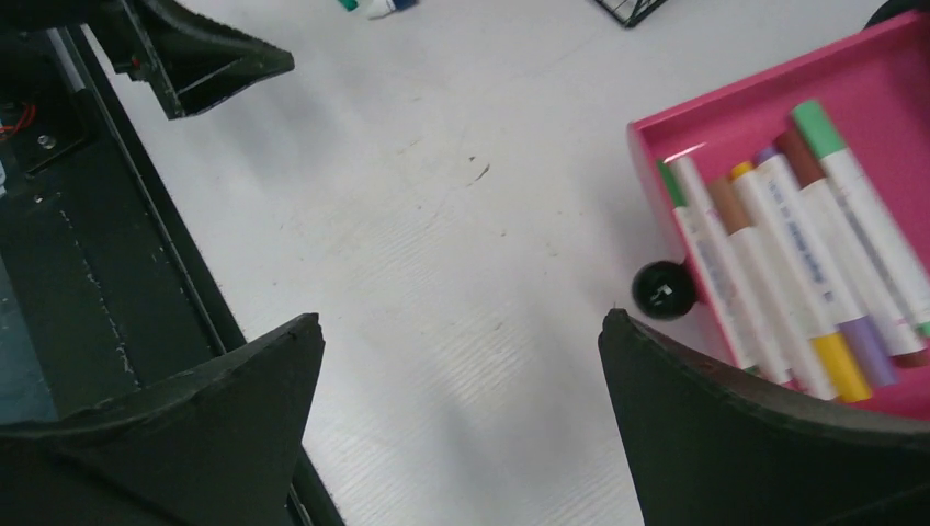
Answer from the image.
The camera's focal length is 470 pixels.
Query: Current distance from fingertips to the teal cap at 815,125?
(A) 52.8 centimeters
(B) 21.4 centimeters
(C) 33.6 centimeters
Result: B
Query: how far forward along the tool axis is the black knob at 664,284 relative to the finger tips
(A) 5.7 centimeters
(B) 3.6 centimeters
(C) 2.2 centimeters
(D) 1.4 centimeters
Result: A
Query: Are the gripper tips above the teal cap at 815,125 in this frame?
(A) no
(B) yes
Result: A
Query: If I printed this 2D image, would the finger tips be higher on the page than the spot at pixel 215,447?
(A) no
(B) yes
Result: B
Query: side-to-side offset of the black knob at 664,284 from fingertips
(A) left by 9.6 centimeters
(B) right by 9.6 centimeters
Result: B
